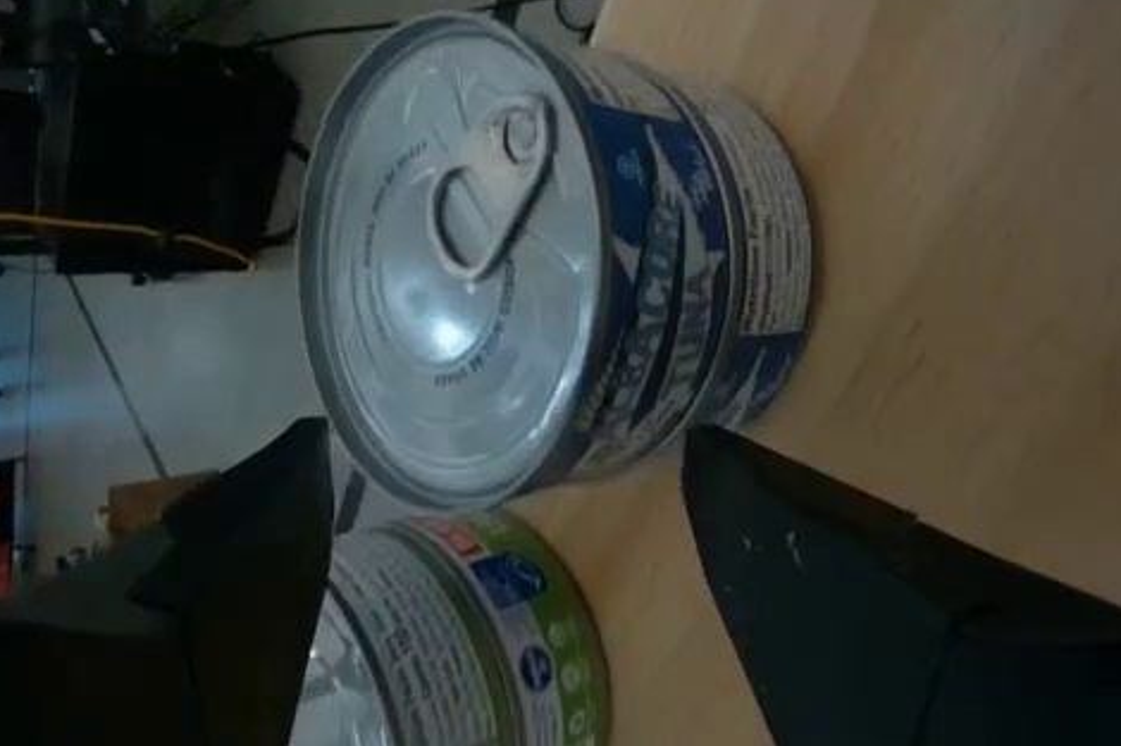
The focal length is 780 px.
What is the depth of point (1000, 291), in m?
0.122
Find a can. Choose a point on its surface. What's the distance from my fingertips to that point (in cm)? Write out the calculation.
Where the fingertips would meet: at (525, 465), depth ≈ 11.0 cm
Can: at (556, 251), depth ≈ 11.0 cm
Forward = object depth - fingertip depth = 11.0 - 11.0 = 0.0 cm
Right of the fingertips ≈ 0.5 cm
Down from the fingertips ≈ -3.0 cm
Straight-line distance = sqrt(forward^2 + right^2 + down^2) = sqrt(0.0^2 + 0.5^2 + (-3.0)^2) = 3.0 cm
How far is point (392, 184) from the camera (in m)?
0.142
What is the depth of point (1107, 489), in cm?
11.3
